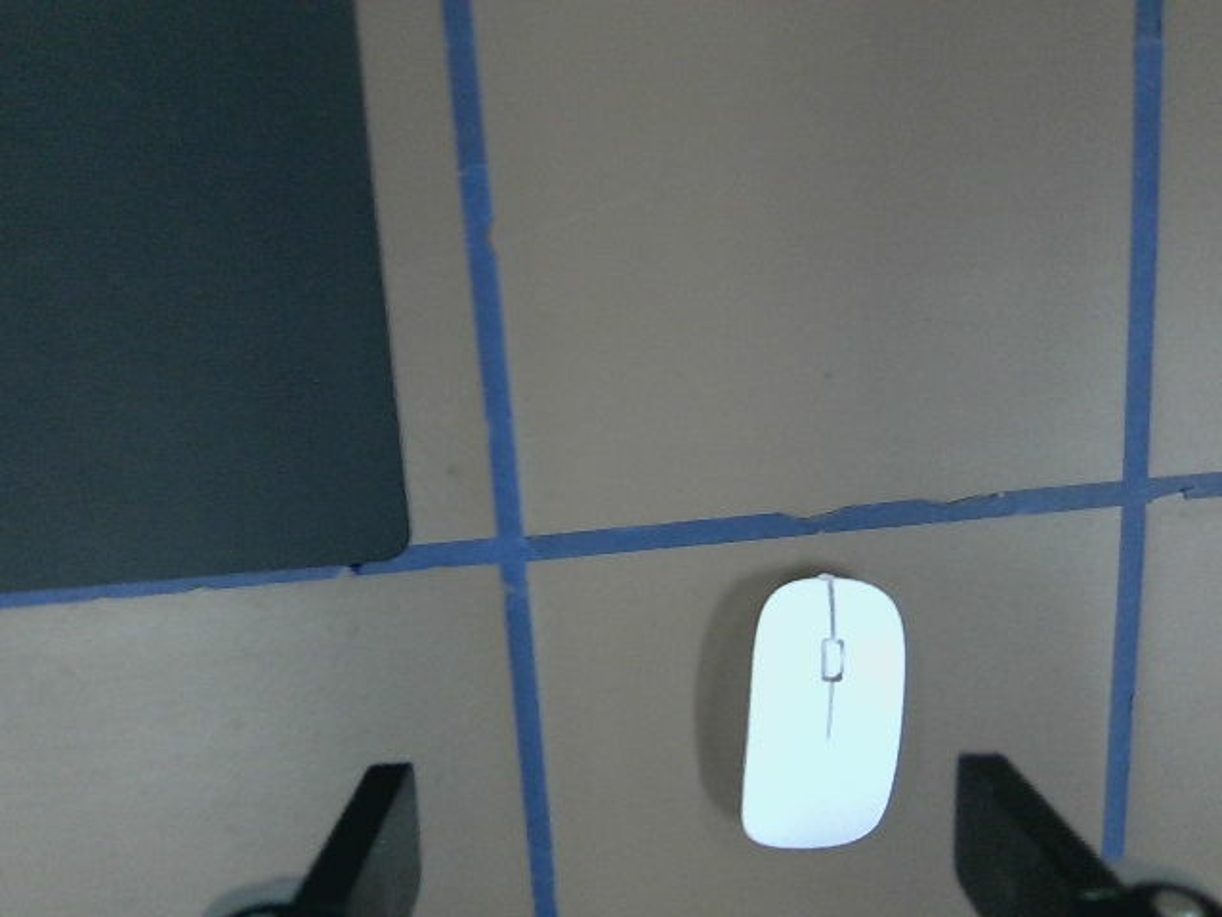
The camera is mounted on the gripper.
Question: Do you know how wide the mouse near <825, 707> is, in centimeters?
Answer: 5.8 cm.

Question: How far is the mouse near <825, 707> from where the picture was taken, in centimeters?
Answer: 33.0 cm.

